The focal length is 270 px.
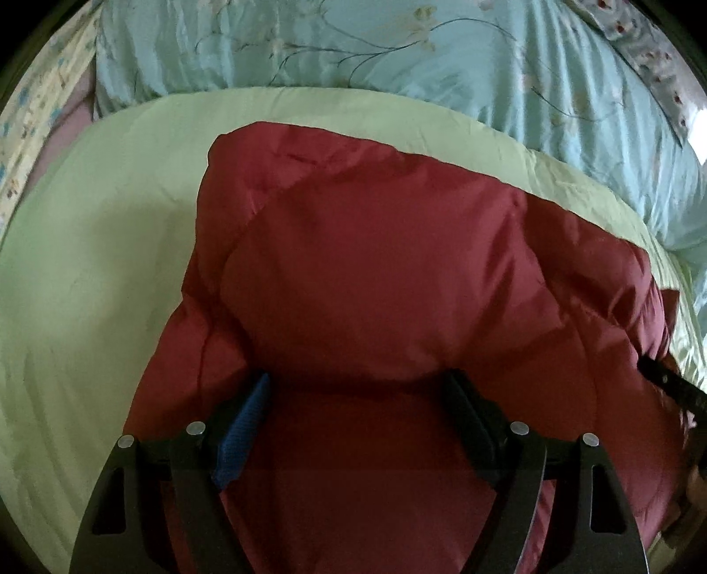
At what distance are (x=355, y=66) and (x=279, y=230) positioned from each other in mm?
286

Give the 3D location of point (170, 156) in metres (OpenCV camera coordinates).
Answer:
(-0.231, -0.172, 0.252)

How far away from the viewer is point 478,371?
0.12m

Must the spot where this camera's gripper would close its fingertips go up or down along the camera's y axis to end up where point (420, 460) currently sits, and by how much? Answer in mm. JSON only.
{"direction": "down", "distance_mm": 23}

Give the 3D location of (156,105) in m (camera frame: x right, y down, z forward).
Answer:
(-0.329, -0.312, 0.278)

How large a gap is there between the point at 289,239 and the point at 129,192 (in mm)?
287

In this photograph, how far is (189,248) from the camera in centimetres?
20.8

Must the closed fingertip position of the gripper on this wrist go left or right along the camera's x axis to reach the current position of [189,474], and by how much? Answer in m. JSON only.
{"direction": "left", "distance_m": 0.041}

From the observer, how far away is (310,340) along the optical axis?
9.8cm

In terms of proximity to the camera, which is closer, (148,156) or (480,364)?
(480,364)

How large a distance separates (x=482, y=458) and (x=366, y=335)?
0.06m

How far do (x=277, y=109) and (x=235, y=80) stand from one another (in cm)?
8.1

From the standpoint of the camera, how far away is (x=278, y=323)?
0.10m

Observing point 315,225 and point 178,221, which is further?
point 178,221

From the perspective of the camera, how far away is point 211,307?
0.11m

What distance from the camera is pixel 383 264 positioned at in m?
0.11

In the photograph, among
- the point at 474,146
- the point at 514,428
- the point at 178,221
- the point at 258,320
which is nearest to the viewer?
the point at 514,428

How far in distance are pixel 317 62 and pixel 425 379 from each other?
355 mm

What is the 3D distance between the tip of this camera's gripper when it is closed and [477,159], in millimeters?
321

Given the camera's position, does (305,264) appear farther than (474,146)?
No

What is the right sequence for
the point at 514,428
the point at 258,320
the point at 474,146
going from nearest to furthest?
1. the point at 514,428
2. the point at 258,320
3. the point at 474,146

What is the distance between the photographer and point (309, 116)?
315mm

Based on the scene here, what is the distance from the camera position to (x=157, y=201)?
0.739 feet

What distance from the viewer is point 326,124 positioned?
32.2cm

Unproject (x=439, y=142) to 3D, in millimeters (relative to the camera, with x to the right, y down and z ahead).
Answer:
(112, -204, 318)

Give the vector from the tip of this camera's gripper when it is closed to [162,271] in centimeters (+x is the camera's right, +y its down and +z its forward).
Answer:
(-16.8, -5.5, 6.6)

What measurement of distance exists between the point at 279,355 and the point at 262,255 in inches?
1.55
